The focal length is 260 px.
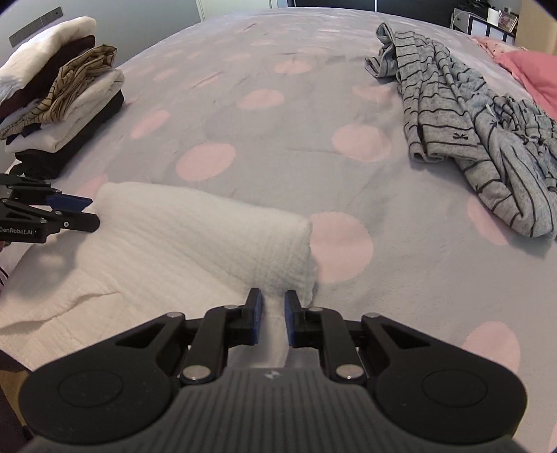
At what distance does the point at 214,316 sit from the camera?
9.1cm

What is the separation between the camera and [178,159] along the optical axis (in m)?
0.31

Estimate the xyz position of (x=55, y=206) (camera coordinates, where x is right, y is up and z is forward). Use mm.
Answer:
(-229, 31, 201)

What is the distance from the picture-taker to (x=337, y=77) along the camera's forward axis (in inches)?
15.63

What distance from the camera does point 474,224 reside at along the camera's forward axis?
20.4 cm

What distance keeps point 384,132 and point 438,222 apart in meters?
0.14

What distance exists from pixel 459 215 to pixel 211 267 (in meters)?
0.23

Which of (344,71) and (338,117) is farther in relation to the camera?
(344,71)

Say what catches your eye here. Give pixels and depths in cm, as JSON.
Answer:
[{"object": "crumpled grey striped garment", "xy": [470, 115], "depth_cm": 22.6}]

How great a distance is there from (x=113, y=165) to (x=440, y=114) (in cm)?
44.2

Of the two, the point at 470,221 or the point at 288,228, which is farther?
the point at 470,221

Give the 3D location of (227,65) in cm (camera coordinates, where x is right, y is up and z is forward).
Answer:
(-10.6, 38.2, 49.3)

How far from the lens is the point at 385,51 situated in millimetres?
349

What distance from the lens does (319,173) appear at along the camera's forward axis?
0.26 m

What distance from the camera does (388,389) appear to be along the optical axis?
49mm

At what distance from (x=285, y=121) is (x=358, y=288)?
0.779 ft

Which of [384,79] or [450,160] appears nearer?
[450,160]

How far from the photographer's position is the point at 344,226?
22.2 cm
